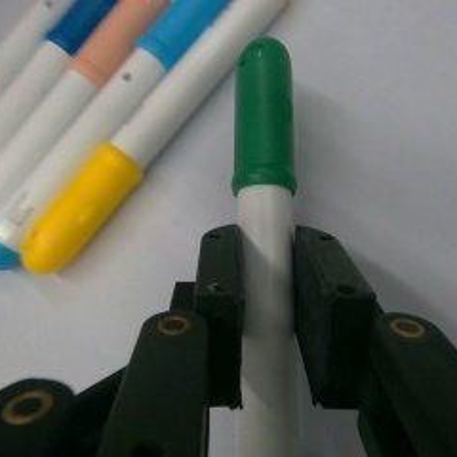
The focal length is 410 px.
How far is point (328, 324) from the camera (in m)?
0.072
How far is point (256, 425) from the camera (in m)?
0.084
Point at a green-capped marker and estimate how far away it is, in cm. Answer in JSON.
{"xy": [265, 143], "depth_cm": 10.0}
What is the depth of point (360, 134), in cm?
13.5
